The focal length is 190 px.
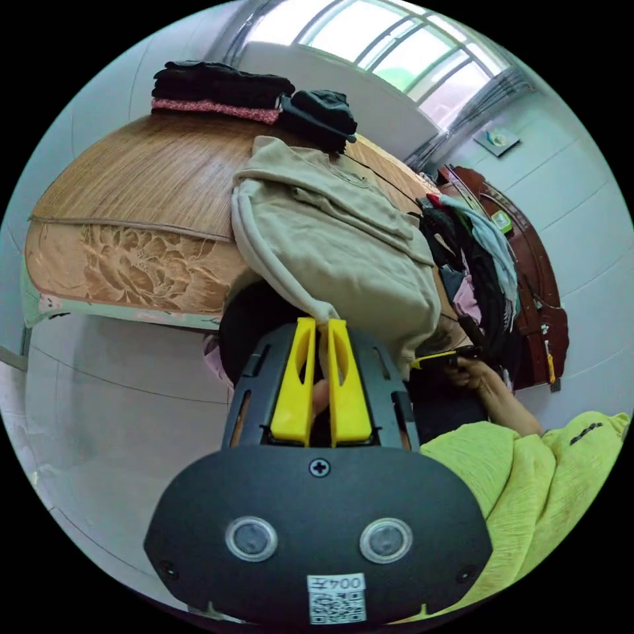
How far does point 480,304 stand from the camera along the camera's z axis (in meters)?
0.687

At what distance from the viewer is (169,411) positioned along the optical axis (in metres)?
0.584

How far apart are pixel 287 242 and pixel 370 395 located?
0.328m

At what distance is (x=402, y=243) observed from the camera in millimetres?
552

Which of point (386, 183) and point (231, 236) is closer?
point (231, 236)

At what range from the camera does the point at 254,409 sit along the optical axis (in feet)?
0.223

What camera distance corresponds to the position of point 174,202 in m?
0.254

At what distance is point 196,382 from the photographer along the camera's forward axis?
684 mm

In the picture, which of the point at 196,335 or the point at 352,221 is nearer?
the point at 352,221

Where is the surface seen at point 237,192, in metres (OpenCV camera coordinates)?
(-0.174, -0.279, 0.318)

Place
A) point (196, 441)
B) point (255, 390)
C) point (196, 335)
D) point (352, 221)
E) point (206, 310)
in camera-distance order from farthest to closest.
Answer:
point (196, 335)
point (196, 441)
point (352, 221)
point (206, 310)
point (255, 390)

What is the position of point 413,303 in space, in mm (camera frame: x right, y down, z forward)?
(262, -54, 478)

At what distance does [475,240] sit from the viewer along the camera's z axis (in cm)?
73.5

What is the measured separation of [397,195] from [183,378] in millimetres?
1402

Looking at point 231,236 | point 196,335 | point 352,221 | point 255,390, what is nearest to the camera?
point 255,390

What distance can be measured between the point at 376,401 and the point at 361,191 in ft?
2.390

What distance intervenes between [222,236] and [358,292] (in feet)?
0.969

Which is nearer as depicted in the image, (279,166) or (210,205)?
(210,205)

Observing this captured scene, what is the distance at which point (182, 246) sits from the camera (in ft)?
0.858

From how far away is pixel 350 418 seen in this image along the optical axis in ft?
0.221

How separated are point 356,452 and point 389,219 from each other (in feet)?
2.301

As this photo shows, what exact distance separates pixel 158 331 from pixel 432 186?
2.879m

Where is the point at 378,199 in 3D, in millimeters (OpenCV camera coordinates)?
(240, -500, 635)
